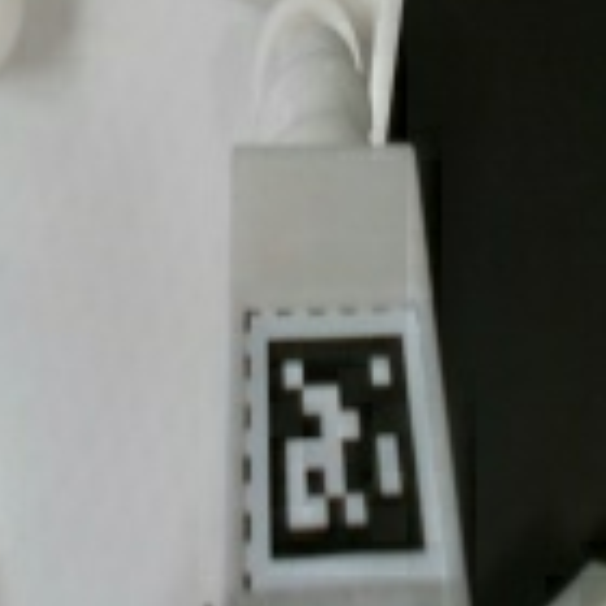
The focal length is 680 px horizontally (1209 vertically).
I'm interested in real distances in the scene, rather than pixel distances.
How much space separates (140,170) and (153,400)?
0.143 ft

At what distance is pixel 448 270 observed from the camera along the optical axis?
0.231 m

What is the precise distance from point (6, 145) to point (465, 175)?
0.507 ft

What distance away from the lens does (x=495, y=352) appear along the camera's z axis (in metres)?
0.229

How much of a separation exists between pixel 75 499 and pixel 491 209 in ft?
0.486

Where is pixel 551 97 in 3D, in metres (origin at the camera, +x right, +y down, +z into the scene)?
(0.086, -0.040, 0.236)

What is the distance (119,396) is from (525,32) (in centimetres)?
15.5

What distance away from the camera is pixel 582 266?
0.760 feet

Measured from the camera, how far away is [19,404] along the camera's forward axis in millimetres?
224

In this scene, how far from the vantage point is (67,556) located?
0.220 meters

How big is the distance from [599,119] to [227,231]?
0.129 meters

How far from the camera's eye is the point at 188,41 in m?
0.233

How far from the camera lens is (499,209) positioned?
9.17 inches

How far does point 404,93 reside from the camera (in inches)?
9.27

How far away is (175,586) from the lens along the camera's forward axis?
0.220m

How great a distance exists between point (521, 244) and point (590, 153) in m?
0.030

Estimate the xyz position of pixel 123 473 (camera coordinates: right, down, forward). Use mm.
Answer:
(-58, 31, 223)

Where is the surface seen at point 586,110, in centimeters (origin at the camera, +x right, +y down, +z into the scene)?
(9.8, -3.7, 23.6)
